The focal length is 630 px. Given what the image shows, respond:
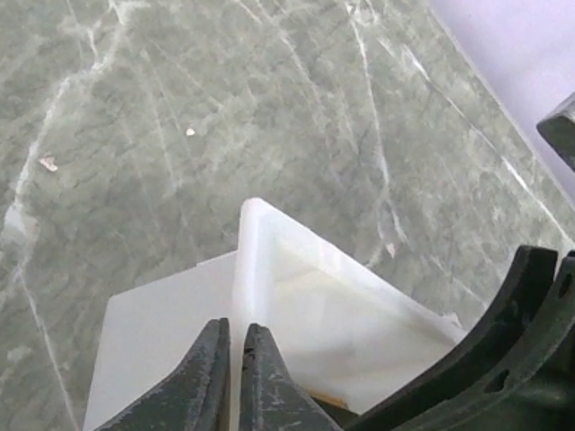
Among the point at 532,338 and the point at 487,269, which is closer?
the point at 532,338

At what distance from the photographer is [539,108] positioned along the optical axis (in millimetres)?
539

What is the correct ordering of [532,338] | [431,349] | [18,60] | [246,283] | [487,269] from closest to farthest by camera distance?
[246,283], [532,338], [431,349], [18,60], [487,269]

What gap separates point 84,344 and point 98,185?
0.074 meters

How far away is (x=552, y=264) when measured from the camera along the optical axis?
8.67 inches

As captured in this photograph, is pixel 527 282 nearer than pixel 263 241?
No

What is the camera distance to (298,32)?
404 millimetres

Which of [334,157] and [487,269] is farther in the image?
[487,269]

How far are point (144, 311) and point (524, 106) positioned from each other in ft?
1.395

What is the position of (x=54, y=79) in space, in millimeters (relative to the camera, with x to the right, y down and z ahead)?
(-109, -63, 295)

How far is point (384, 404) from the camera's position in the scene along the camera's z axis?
0.213 metres

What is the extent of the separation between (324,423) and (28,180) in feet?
0.723

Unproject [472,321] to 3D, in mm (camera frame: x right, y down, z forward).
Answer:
(113, 65, 383)

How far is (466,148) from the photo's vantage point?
0.454m

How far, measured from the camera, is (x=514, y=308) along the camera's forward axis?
21.7cm

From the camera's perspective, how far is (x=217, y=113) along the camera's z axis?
340 millimetres

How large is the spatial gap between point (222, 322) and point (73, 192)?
16.4cm

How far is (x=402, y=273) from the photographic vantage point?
14.43 inches

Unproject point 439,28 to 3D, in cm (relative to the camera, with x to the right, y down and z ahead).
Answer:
(11.7, -14.4, 49.9)

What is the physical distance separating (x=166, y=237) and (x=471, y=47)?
369 mm

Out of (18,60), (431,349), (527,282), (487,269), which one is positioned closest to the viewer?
(527,282)

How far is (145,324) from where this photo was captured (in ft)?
0.686

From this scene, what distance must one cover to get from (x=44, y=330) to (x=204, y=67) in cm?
17.2
